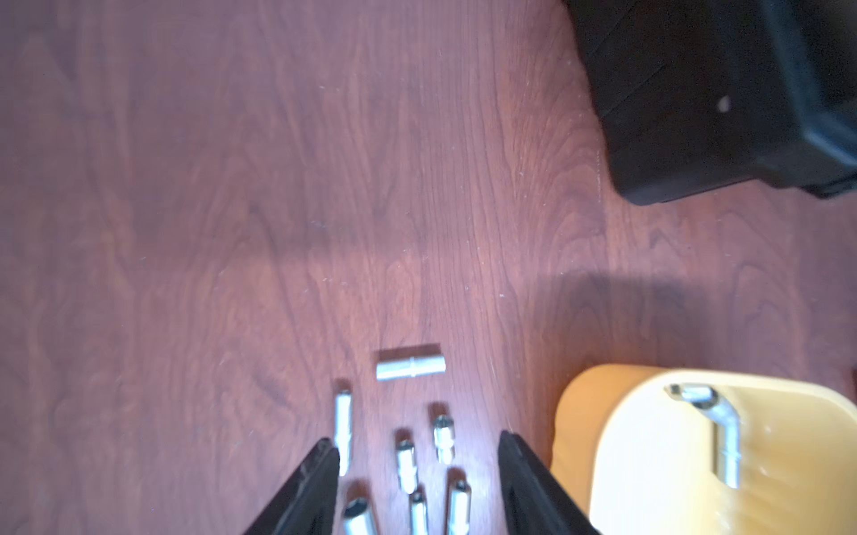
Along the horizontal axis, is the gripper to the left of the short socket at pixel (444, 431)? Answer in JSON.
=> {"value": true}
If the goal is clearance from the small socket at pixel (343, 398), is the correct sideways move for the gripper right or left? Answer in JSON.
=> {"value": "right"}
